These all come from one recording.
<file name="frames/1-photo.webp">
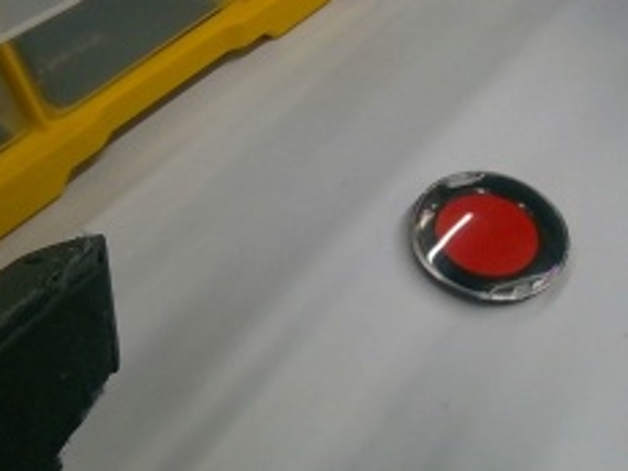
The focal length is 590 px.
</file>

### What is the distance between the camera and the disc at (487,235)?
22.8 cm

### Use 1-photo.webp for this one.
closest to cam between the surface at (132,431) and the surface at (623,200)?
The surface at (132,431)

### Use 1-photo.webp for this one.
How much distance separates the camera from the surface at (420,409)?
19.9 cm

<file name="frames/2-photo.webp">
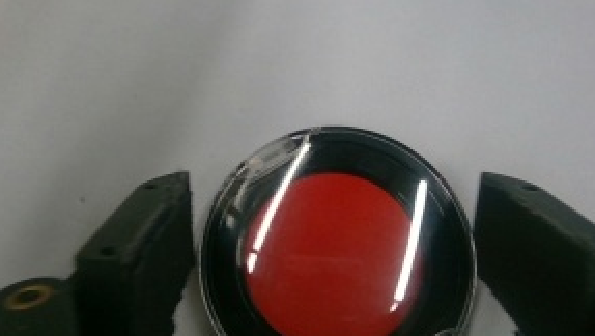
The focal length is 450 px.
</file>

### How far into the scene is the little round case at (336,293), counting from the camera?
10.0 cm

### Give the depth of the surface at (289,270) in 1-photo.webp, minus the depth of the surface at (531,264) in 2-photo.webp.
15.8 cm

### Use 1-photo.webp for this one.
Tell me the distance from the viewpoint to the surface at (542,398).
19.8 cm

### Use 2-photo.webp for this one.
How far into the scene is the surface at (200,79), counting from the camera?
12.9 cm

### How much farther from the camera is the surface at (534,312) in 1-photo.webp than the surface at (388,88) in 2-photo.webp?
9.1 cm

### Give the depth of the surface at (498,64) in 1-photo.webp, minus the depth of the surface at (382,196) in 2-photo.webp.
19.9 cm

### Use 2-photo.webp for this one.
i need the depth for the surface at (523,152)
12.1 cm

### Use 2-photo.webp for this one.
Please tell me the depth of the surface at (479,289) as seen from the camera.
10.7 cm

